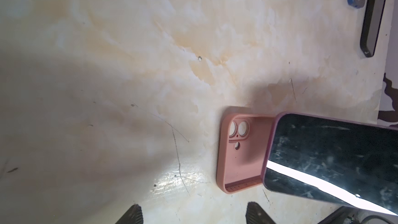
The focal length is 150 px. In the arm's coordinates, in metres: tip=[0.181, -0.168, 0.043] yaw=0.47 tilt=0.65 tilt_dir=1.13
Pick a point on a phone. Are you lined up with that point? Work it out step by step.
Phone: pixel (341, 159)
Spot straight below the gripper: (168, 189)
Error right in the picture ≈ 0.131 m
Error up in the picture ≈ 0.021 m
Picture right, in the arm's axes = (cos(yaw), sin(yaw)) = (cos(0.47), sin(0.47)) = (0.892, 0.453)
Picture up, in the arm's axes = (-sin(yaw), cos(yaw)) = (-0.453, 0.892)
Move = error right · picture right + error up · picture up = 0.131 · (0.892, 0.453) + 0.021 · (-0.453, 0.892) = (0.107, 0.078) m
Goal = tip + move = (0.181, -0.168) + (0.107, 0.078) = (0.288, -0.090) m
Length of the move = √(0.107² + 0.078²) = 0.132 m
Lined up (within 0.02 m)? 0.132 ≥ 0.02, so no
